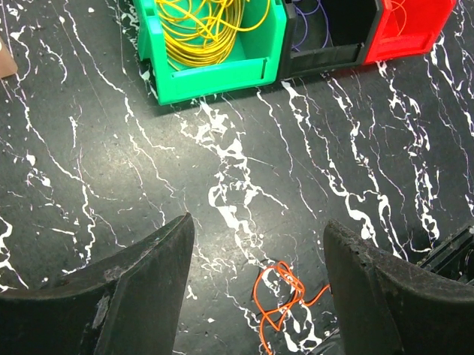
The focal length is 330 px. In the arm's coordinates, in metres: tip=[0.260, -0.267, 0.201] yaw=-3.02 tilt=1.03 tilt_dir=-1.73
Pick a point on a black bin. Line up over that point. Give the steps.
Black bin: at (354, 15)
Going straight down, the gripper lands at: (179, 217)
Offset right in the picture ≈ 0.177 m
Offset up in the picture ≈ 0.225 m
Picture right, in the arm's axes = (cos(yaw), sin(yaw)) = (cos(-3.02), sin(-3.02)) = (-0.993, -0.121)
Picture up, in the arm's axes = (-sin(yaw), cos(yaw)) = (0.121, -0.993)
Move = offset right * picture right + offset up * picture up = 0.177 * (-0.993, -0.121) + 0.225 * (0.121, -0.993) = (-0.149, -0.245) m
Target = tip + move = (0.260, -0.267) + (-0.149, -0.245) = (0.111, -0.512) m
Length of the move = sqrt((-0.149)^2 + (-0.245)^2) = 0.287 m
Lined up before the move (within 0.02 m)? 0.287 >= 0.02, so no
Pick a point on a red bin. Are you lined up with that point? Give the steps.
Red bin: at (413, 19)
Going straight down, the gripper lands at: (179, 217)
Offset right in the picture ≈ 0.292 m
Offset up in the picture ≈ 0.262 m
Picture right, in the arm's axes = (cos(yaw), sin(yaw)) = (cos(-3.02), sin(-3.02)) = (-0.993, -0.121)
Picture up, in the arm's axes = (-sin(yaw), cos(yaw)) = (0.121, -0.993)
Move = offset right * picture right + offset up * picture up = 0.292 * (-0.993, -0.121) + 0.262 * (0.121, -0.993) = (-0.258, -0.295) m
Target = tip + move = (0.260, -0.267) + (-0.258, -0.295) = (0.002, -0.562) m
Length of the move = sqrt((-0.258)^2 + (-0.295)^2) = 0.392 m
Lined up (within 0.02 m)? 0.392 >= 0.02, so no
